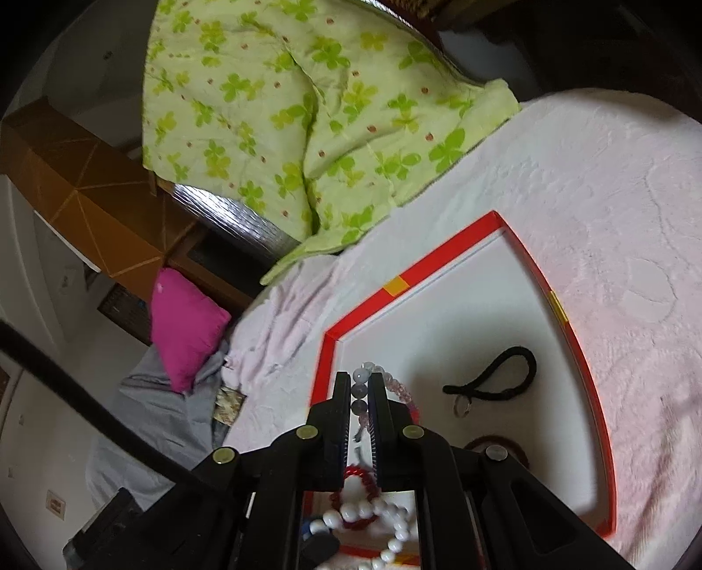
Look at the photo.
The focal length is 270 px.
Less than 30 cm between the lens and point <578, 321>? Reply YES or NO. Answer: YES
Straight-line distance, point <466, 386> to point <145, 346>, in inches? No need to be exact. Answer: 194 in
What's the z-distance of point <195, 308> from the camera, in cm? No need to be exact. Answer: 78 cm
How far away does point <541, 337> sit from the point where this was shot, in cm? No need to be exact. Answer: 16 cm
